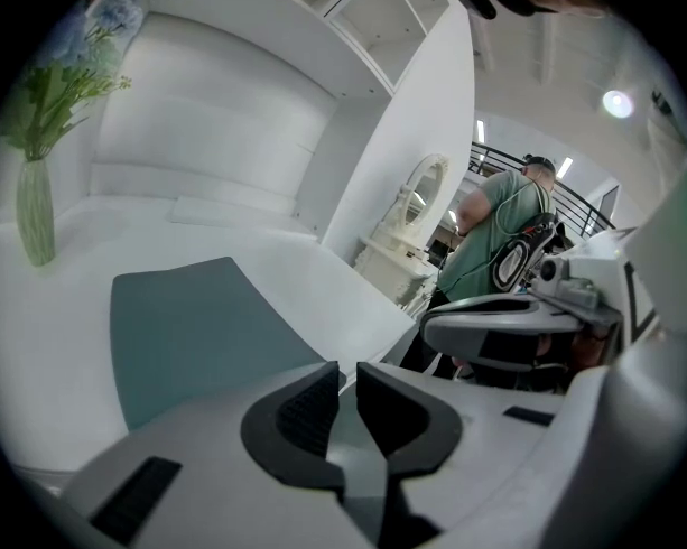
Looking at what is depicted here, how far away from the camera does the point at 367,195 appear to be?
0.898 meters

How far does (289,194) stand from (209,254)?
0.475m

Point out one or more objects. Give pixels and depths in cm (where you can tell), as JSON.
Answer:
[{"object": "green shirt", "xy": [500, 233]}, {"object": "white vanity", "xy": [420, 201], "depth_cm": 137.1}]

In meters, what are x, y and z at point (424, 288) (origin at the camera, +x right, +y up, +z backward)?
(0.567, -0.097, -1.119)

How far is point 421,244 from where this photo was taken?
1807 millimetres

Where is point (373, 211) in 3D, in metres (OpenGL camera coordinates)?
(0.189, 0.400, -1.023)

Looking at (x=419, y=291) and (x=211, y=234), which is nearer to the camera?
(x=211, y=234)

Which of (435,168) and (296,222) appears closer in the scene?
(296,222)

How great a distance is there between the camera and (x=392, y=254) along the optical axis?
3.422ft

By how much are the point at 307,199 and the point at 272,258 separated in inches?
14.36

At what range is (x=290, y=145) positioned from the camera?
50.4cm

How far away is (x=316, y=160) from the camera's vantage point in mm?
561

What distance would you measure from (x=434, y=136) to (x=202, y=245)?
57.18 inches

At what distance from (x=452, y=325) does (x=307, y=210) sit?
0.603 meters

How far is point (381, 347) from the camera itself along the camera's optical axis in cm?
24.0

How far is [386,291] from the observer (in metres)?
1.002

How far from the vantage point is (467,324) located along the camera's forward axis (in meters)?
0.088
